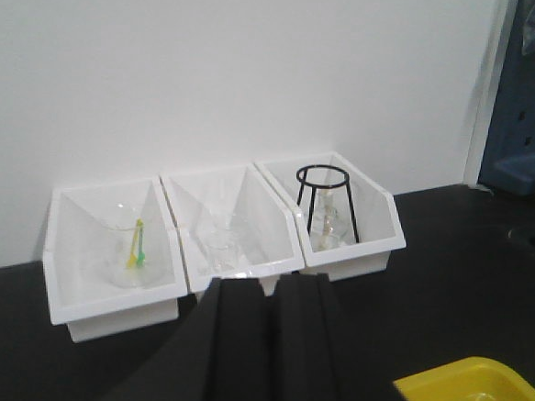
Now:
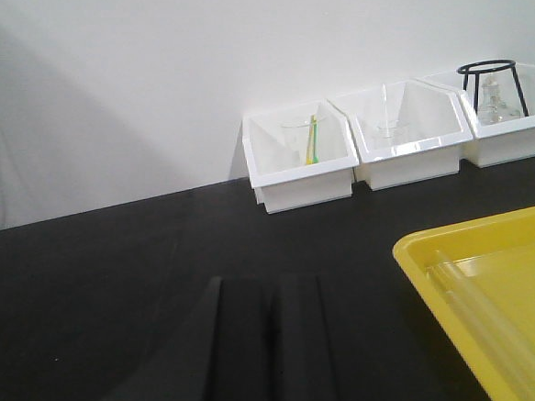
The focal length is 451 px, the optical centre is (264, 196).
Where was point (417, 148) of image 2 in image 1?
[250, 274]
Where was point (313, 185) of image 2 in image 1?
[131, 313]
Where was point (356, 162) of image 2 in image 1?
[184, 292]
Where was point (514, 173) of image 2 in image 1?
[337, 302]
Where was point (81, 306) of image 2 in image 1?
out of view
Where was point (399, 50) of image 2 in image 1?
[243, 135]
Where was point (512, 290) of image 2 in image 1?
out of view
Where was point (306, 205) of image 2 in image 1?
[122, 330]
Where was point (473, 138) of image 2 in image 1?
[305, 266]
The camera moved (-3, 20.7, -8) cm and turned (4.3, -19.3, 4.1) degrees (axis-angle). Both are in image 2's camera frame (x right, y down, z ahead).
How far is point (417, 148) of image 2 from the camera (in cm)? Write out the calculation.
Same point in image 1: (250, 274)
Lens distortion: small
With the camera's turn undone = (250, 274) rotated by (-4.3, 19.3, -4.1) degrees = (415, 310)
Parallax in y = 310 − 148 = 162 px
Pixels from centre = 310 − 196 = 114 px
Depth = (focal length × move down − pixels from centre × move ahead) ÷ parallax = (451 × 20.7 − 114 × (-8)) ÷ 162 = (9335.7 − (-912)) ÷ 162 = 10247.7 ÷ 162 = 63.3 cm
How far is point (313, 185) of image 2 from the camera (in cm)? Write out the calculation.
Same point in image 1: (131, 313)
Lens distortion: small
With the camera's turn undone = (131, 313) rotated by (-4.3, 19.3, -4.1) degrees = (295, 349)
Parallax in y = 349 − 185 = 164 px
Pixels from centre = 349 − 196 = 153 px
Depth = (focal length × move down − pixels from centre × move ahead) ÷ parallax = (451 × 20.7 − 153 × (-8)) ÷ 164 = (9335.7 − (-1224)) ÷ 164 = 10559.7 ÷ 164 = 64.4 cm
